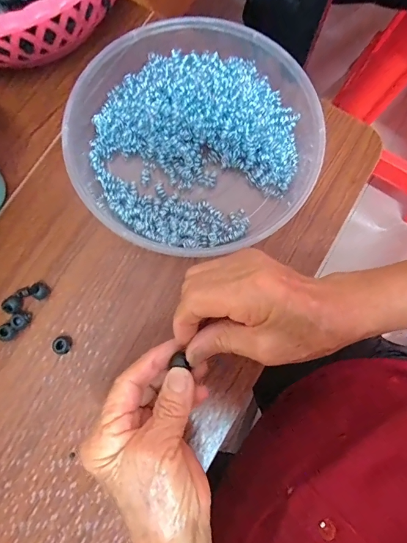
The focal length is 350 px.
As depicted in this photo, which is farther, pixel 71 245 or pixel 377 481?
pixel 71 245

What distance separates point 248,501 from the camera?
0.30 metres

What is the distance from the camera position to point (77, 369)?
310mm

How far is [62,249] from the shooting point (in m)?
0.34

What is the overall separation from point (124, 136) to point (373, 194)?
811 millimetres

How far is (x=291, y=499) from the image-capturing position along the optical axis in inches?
10.35

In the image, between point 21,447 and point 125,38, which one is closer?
point 21,447

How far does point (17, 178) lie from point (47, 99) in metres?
0.09

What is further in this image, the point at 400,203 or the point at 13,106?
the point at 400,203

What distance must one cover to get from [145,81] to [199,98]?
0.06 m

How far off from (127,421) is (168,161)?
0.765 ft

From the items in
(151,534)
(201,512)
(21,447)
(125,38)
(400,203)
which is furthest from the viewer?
(400,203)

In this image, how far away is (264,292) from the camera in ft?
0.62

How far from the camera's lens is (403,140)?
99.8cm

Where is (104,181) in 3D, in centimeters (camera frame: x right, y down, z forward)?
(-9.5, -8.6, 33.2)

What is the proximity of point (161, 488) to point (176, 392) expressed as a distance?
2.11 inches

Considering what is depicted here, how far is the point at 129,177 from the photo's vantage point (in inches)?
13.75

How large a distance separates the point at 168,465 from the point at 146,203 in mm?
219

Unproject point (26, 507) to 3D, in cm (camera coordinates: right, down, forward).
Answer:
(-14.6, 19.4, 28.6)

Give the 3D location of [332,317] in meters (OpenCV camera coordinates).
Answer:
(0.077, 0.027, 0.207)

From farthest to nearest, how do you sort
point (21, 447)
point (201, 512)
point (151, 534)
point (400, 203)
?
point (400, 203), point (21, 447), point (201, 512), point (151, 534)

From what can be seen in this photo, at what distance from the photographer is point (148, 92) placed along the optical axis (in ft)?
1.07

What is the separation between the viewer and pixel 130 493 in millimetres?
194
